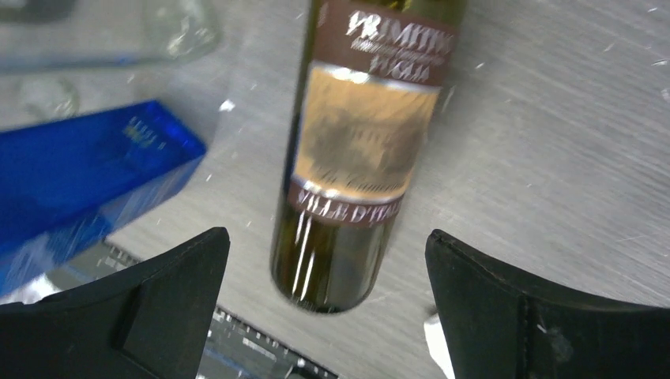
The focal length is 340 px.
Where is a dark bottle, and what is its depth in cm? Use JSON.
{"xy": [380, 43], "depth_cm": 13.9}
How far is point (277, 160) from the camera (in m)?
0.256
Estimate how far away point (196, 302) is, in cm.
11.6
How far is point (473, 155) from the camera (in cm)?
21.8
